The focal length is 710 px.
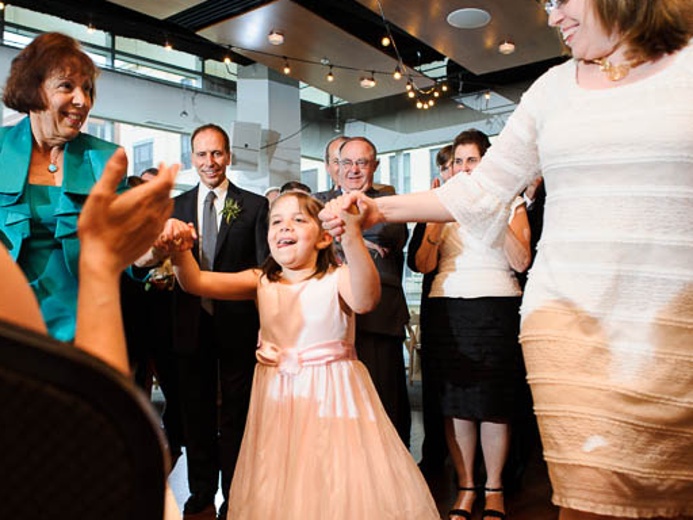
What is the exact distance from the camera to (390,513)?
182 centimetres

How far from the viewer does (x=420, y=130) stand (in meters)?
11.6

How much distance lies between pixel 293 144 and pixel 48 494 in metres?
10.3

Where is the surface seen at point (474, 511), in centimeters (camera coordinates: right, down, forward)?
(57, 112, 323)

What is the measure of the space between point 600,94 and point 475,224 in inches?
14.0

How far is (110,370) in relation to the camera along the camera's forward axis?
1.14 feet

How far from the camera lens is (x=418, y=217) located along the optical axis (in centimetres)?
162

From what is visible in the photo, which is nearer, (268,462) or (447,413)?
(268,462)

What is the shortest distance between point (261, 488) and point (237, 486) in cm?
11

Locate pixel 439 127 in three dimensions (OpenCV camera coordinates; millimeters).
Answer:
(1422, -2050, 11333)

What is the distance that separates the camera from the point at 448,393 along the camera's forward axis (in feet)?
10.8

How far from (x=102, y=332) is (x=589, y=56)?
1.17 meters

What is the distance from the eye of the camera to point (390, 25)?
27.3 feet

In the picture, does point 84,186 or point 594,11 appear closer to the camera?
point 594,11

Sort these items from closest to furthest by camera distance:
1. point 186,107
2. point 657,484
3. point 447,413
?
point 657,484, point 447,413, point 186,107

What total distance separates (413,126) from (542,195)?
8152 millimetres

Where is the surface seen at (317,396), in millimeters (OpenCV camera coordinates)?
(-84, 386, 2016)

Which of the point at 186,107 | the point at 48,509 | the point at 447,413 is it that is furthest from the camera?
the point at 186,107

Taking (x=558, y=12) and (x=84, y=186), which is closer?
(x=558, y=12)

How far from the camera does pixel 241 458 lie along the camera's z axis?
2.02m

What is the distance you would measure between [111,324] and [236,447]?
2794 millimetres

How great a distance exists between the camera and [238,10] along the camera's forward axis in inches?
277

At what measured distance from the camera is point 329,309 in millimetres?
2173
